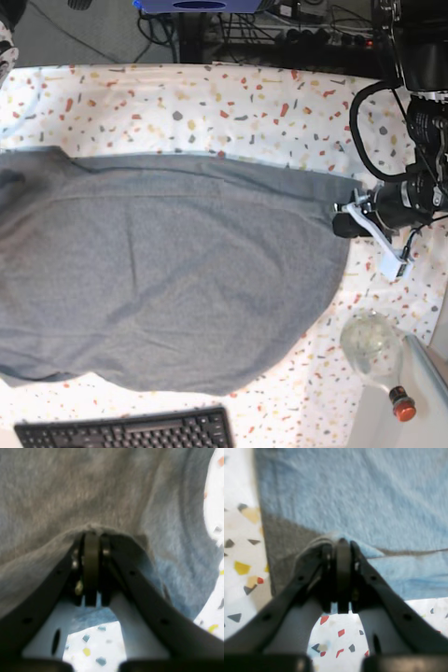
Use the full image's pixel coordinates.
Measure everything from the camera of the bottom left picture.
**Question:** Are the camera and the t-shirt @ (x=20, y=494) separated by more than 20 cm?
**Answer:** no

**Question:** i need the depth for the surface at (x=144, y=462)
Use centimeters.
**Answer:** From the viewpoint of this photo, the surface at (x=144, y=462) is 15.7 cm away.

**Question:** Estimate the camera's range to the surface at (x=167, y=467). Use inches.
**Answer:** The z-distance from the camera to the surface at (x=167, y=467) is 6.1 in.

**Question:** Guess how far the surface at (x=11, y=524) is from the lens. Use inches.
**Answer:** The surface at (x=11, y=524) sits 6.6 in from the camera.

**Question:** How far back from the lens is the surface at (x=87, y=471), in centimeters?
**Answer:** The z-distance from the camera to the surface at (x=87, y=471) is 15.8 cm.

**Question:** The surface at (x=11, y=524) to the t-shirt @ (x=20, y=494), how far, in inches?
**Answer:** The real-world distance between the surface at (x=11, y=524) and the t-shirt @ (x=20, y=494) is approximately 1.2 in.

